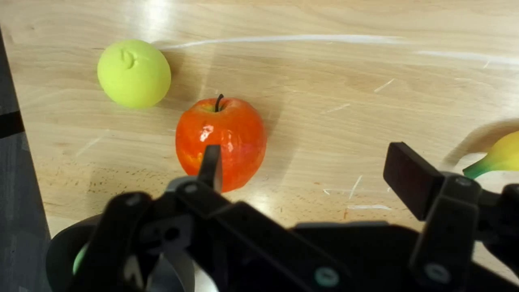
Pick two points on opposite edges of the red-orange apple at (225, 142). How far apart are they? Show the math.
Real size: about 7.8 cm
Edge pixels: (180, 118), (262, 162)
Apparent size = sqrt((262 - 180)^2 + (162 - 118)^2) = 93 px
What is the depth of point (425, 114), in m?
0.26
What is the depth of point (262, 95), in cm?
28.3
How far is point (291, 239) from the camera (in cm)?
8.1
